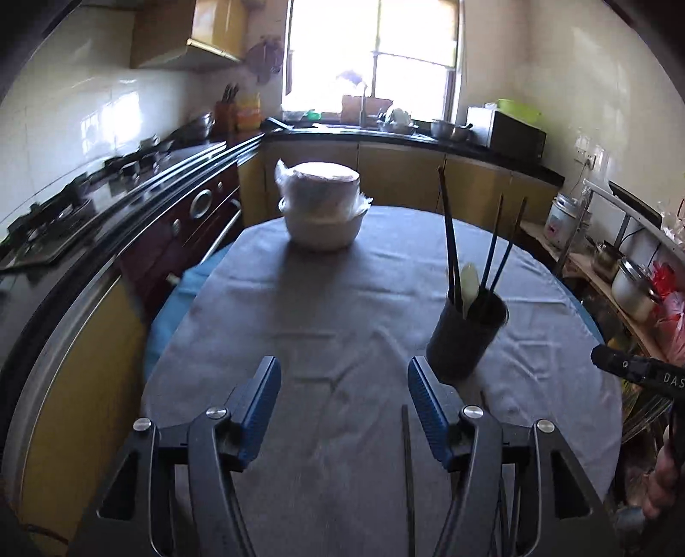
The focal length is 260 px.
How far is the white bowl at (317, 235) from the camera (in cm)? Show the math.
Real size ≈ 14.8 cm
Edge pixels: (285, 223), (359, 230)
Size in the image = √((359 - 285)² + (230 - 223)²) = 74 px
Distance from the camera = focal length × real size / size in the image = 260 × 14.8 / 74 = 52.0 cm
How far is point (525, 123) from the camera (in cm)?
103.0
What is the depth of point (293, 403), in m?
0.281
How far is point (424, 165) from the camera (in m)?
1.102
